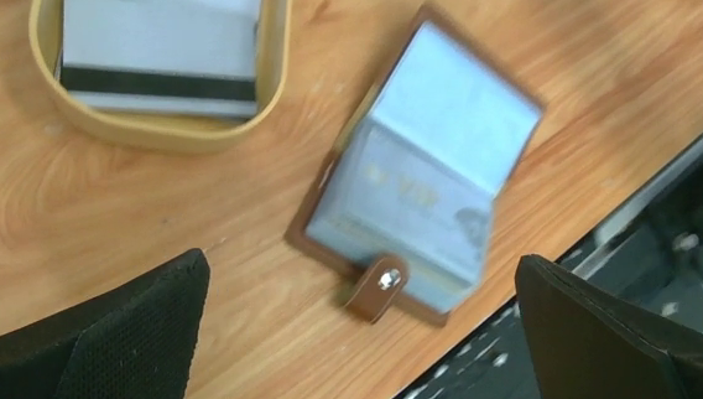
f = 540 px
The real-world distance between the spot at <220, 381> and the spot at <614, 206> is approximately 11.4 inches.
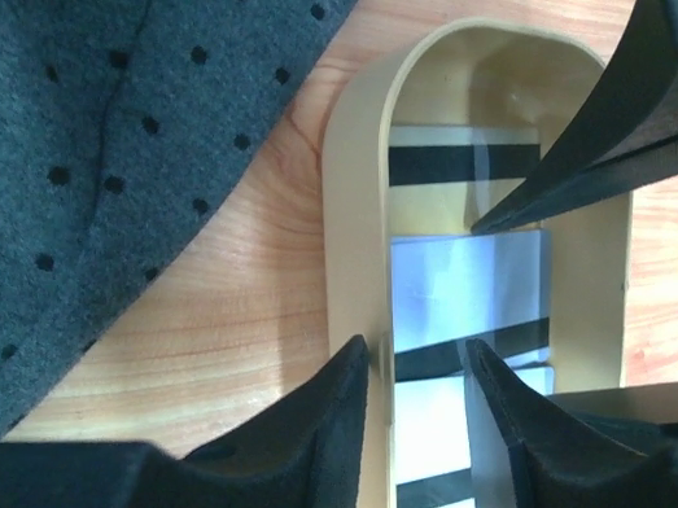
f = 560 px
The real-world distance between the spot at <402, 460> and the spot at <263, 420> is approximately 4.5 inches.
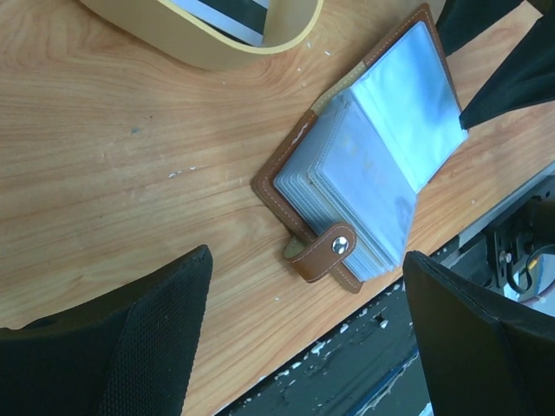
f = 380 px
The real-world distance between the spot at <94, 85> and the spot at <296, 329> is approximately 6.1 inches.
